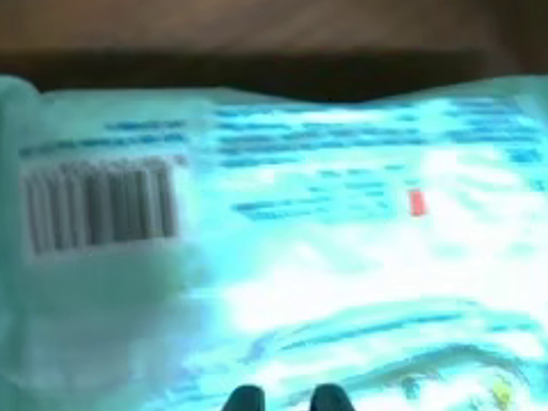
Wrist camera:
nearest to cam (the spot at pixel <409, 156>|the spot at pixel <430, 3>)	the spot at pixel <409, 156>
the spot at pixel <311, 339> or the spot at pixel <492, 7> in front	the spot at pixel <311, 339>
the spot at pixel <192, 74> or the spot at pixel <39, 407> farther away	the spot at pixel <192, 74>
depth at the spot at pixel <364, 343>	5.2 inches
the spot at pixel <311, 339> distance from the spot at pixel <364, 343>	0.4 inches
